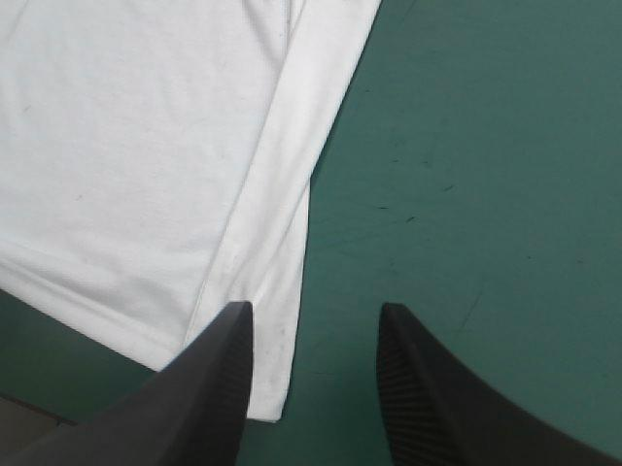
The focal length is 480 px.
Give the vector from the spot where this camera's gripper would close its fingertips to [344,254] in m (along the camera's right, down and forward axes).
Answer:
(0.021, -0.004, 0.184)

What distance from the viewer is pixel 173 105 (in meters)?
0.352

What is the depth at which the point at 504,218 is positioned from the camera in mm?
302

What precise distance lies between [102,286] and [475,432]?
11.68 inches

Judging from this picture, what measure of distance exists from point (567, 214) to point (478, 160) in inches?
2.43

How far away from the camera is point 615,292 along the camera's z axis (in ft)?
0.922

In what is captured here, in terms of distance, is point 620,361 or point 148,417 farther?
point 620,361

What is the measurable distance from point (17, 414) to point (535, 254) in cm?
33.3

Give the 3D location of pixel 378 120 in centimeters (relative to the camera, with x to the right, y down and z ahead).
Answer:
(4.7, -6.2, 33.2)

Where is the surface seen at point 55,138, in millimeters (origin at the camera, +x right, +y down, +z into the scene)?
(-186, -53, 355)

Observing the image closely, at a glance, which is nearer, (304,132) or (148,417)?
(148,417)

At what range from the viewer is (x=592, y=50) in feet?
1.082

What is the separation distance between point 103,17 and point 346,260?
275 millimetres

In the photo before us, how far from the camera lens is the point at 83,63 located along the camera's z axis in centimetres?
37.3

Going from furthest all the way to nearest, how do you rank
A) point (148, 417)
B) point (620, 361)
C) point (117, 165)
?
1. point (117, 165)
2. point (620, 361)
3. point (148, 417)

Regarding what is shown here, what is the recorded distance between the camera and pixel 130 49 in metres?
0.371

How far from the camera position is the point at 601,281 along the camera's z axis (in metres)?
0.284

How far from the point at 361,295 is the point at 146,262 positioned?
14.3 cm

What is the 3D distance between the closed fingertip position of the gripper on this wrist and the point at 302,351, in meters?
0.177

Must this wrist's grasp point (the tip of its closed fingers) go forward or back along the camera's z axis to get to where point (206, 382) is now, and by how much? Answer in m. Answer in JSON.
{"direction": "back", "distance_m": 0.041}

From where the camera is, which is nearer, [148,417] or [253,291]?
[148,417]

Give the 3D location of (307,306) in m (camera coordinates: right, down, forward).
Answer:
(-0.001, 0.060, 0.299)

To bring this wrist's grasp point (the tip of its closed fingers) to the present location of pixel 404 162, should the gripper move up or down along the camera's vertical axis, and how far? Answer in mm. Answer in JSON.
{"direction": "up", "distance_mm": 64}

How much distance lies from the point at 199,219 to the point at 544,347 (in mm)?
225

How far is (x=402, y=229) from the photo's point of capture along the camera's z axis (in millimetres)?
307

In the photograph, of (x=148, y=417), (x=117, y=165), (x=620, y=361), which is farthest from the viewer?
(x=117, y=165)

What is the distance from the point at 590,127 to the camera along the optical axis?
1.028ft
